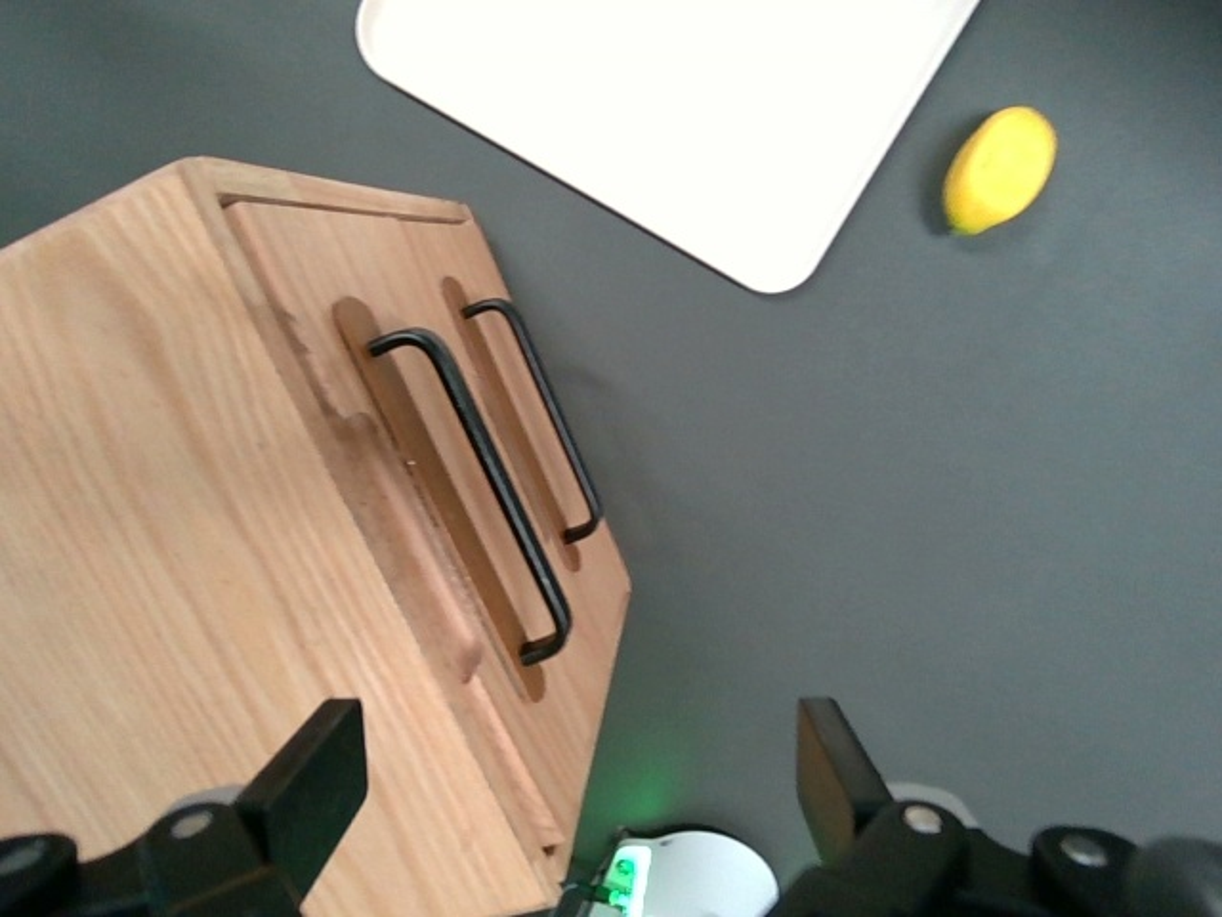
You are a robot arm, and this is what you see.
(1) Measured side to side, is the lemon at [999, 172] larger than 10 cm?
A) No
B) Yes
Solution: A)
